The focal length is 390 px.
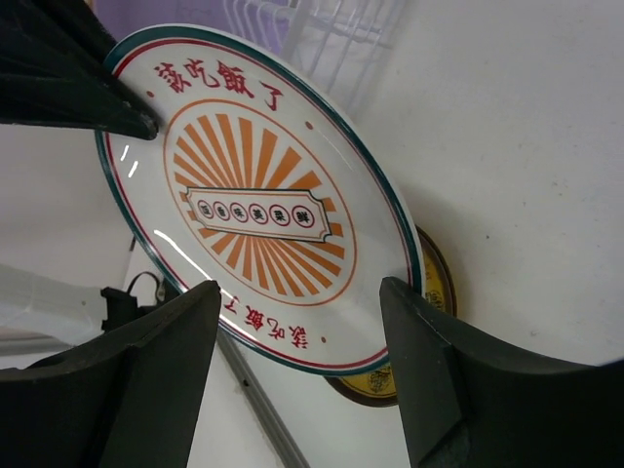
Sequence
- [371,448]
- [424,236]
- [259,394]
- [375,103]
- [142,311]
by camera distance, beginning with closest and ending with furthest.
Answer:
1. [424,236]
2. [371,448]
3. [375,103]
4. [259,394]
5. [142,311]

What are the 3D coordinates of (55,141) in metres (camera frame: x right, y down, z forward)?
(-0.454, -0.167, 0.669)

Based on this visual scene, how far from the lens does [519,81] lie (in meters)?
0.25

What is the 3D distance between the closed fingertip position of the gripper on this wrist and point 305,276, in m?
0.03

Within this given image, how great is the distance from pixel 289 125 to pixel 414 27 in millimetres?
253

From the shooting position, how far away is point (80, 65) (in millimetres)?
150

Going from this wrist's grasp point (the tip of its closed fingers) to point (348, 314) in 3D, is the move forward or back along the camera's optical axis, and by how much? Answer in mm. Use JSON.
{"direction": "forward", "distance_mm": 25}

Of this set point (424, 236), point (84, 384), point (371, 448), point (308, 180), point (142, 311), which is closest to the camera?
point (84, 384)

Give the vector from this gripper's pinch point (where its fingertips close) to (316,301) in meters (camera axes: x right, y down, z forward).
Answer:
(0.006, 0.012, 0.036)

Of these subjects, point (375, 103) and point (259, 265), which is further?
point (375, 103)

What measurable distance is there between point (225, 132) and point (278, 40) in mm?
361

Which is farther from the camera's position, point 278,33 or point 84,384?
point 278,33

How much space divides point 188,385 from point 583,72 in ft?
0.88

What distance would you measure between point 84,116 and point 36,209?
671mm

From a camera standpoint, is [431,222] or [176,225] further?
[431,222]

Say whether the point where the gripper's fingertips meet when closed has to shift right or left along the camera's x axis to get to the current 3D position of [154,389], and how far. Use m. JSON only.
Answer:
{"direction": "left", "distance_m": 0.032}

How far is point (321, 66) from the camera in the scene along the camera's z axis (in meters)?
0.41

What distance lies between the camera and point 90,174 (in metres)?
0.73

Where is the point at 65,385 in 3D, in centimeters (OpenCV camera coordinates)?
(-3.8, 2.3, 5.8)

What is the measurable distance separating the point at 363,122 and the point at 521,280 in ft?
0.65

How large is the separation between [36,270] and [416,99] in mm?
790

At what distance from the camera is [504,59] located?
0.860 feet

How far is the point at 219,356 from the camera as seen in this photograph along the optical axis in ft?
1.69

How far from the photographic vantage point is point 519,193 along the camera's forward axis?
0.25m

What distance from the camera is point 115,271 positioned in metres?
0.85

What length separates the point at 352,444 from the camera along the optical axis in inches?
13.08

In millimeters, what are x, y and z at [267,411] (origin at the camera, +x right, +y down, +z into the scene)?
(-52, 196, 429)
